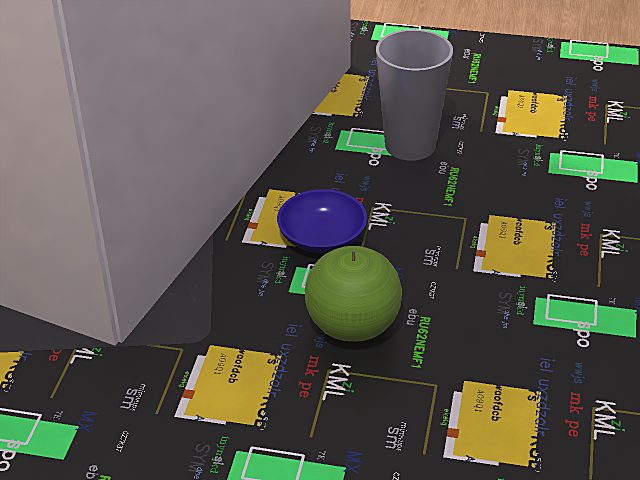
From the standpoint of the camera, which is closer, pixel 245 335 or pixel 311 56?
pixel 245 335

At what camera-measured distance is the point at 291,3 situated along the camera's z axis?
3.735ft

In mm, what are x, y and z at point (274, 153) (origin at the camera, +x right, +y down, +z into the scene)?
(-46, -87, 1201)

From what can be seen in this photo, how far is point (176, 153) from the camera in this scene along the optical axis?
100.8 cm

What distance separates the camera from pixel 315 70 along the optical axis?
124.0 centimetres

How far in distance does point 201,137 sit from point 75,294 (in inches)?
6.92

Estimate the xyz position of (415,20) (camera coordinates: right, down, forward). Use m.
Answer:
(0.226, -0.520, 2.825)

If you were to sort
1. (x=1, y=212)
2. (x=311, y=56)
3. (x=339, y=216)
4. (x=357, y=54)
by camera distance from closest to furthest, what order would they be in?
(x=1, y=212) < (x=339, y=216) < (x=311, y=56) < (x=357, y=54)

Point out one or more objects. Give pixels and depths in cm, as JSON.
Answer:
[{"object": "cup", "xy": [412, 90], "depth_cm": 113.4}]

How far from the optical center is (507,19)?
9.259 feet

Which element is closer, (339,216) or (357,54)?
(339,216)

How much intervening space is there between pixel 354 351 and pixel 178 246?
188 millimetres

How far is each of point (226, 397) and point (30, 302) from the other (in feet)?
0.651

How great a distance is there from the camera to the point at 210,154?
1068mm

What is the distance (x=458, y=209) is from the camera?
1.140 metres

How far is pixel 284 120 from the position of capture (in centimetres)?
120.1

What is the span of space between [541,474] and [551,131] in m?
0.446

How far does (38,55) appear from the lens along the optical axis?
83.2cm
